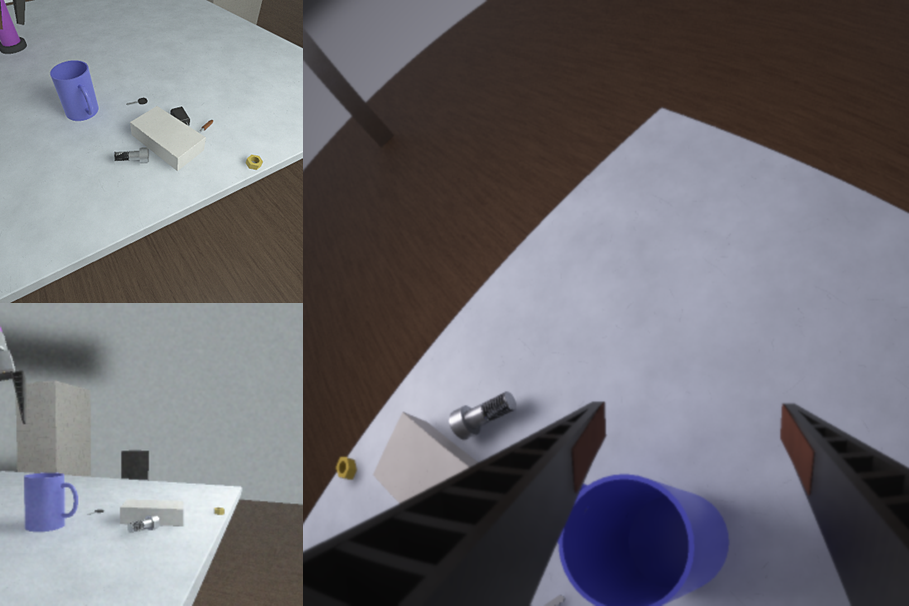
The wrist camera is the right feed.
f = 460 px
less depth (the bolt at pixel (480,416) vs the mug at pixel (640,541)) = The mug.
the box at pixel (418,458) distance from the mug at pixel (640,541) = 9.0 inches.
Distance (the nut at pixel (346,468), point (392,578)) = 21.7 inches.
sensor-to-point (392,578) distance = 2.0 inches.
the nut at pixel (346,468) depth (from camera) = 19.2 inches.
